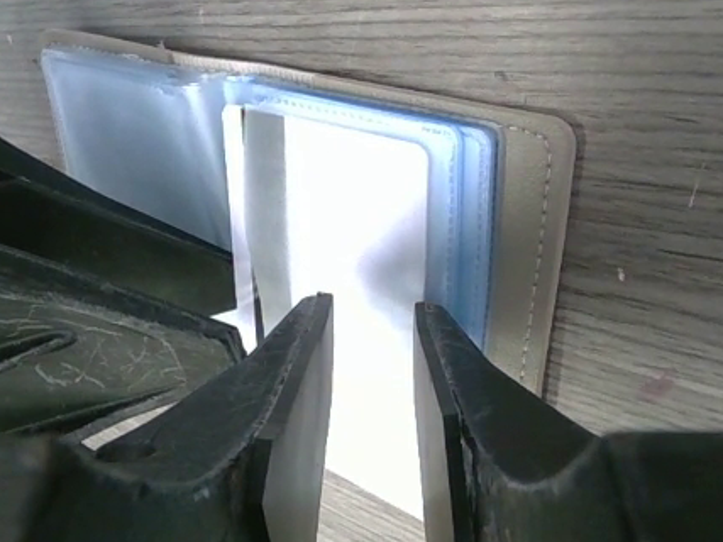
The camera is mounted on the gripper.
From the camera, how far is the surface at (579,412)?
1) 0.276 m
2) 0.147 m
2) 0.147 m

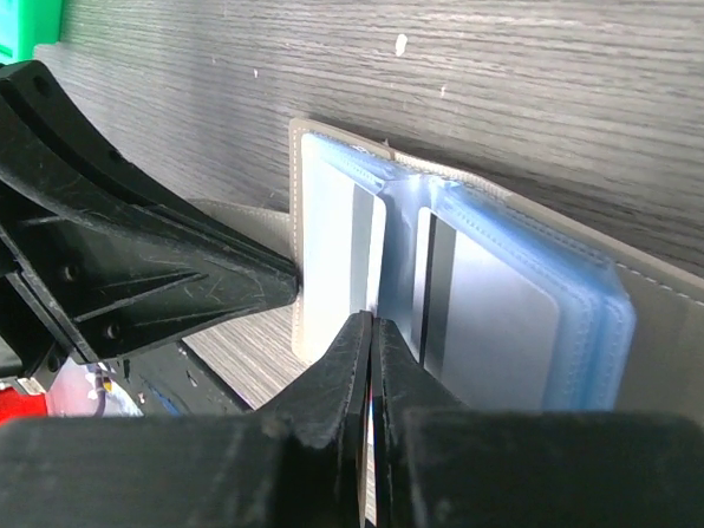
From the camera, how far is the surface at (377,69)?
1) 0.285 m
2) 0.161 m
2) 0.161 m

